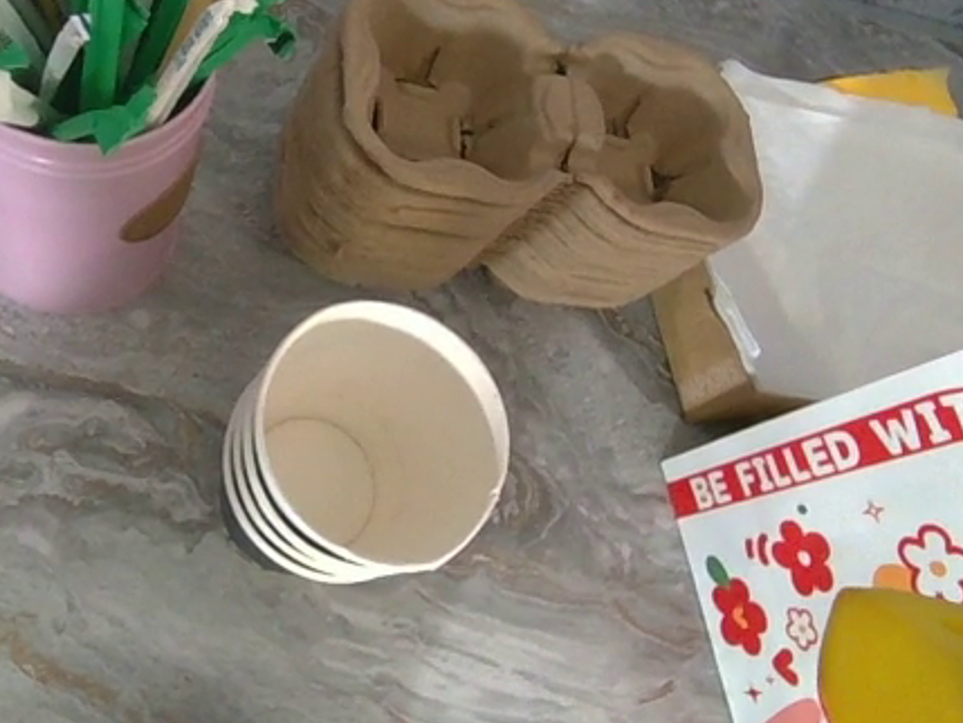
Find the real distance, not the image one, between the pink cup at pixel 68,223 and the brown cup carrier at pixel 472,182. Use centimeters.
Around 16.0 centimeters, point to point.
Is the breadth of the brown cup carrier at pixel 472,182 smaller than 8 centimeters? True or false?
false
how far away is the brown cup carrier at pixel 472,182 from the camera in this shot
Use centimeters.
Somewhere near 35.4 centimeters.
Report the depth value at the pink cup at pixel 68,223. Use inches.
13.5 inches.
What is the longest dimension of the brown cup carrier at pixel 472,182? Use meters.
Approximately 0.223 meters.
